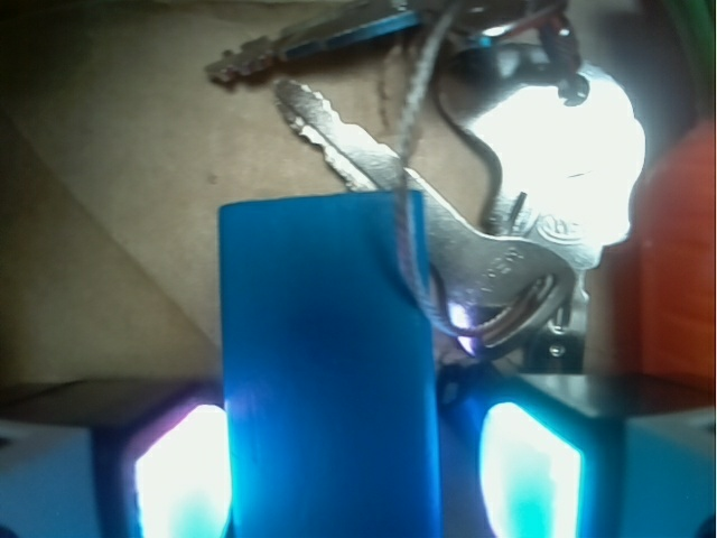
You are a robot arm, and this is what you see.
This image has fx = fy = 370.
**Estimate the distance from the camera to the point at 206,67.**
The distance from the camera to the point at 206,67 comes out to 2.6 inches.

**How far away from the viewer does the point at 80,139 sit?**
The camera is separated from the point at 80,139 by 2.6 inches.

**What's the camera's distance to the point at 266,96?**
Along the camera's viewing axis, the point at 266,96 is 2.6 inches out.

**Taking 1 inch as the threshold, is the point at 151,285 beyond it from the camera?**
yes

